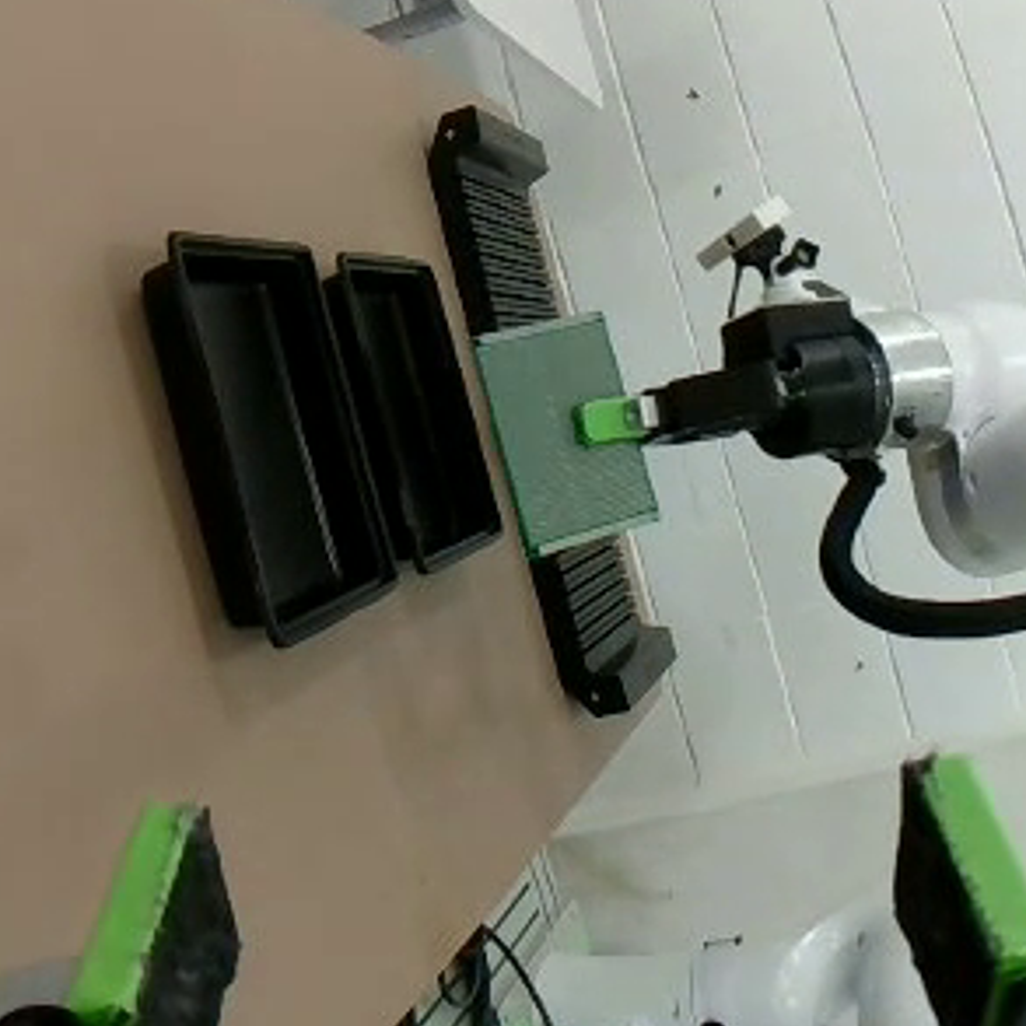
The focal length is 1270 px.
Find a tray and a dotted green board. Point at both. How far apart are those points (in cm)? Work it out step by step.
Tray: pixel (232, 414), depth ≈ 59.8 cm
Dotted green board: pixel (576, 491), depth ≈ 66.5 cm
Gap across the image ≈ 17.1 cm
Depth gap = 66.5 - 59.8 = 6.7 cm
Total distance = √(gap across the image² + depth gap²) = √(17.1² + 6.7²) = 18.4 cm
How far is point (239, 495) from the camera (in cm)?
54.4
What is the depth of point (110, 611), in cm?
47.3
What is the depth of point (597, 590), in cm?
99.7
